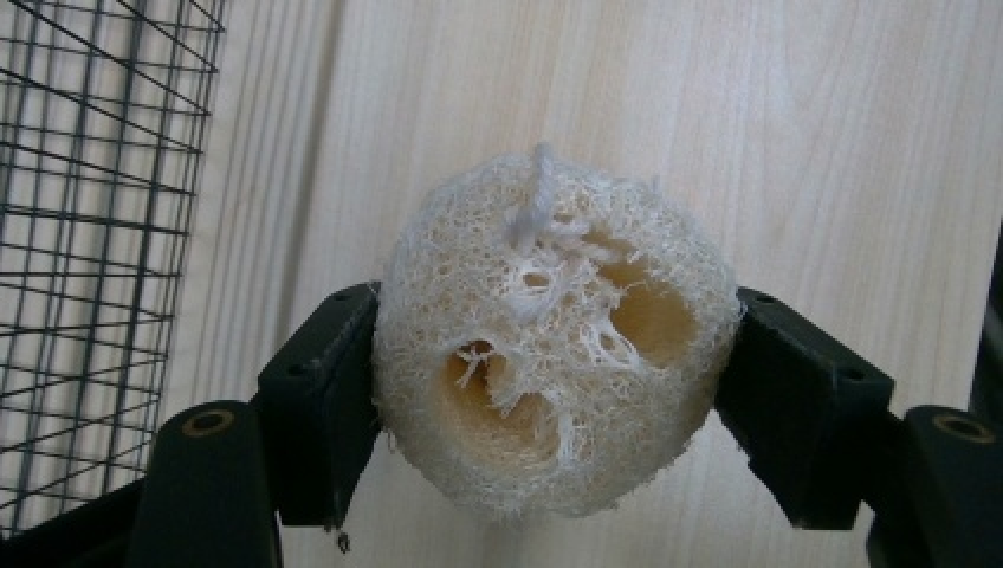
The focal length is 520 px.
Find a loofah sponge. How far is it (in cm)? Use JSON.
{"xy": [559, 318], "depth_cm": 7.7}
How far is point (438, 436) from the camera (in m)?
0.08
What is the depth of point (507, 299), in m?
0.07
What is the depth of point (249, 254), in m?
0.17
